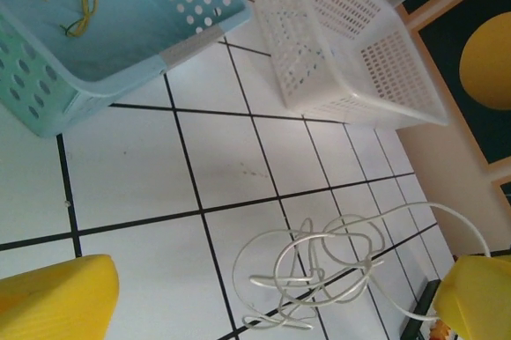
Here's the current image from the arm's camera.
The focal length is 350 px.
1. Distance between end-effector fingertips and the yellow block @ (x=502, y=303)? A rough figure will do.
5 cm
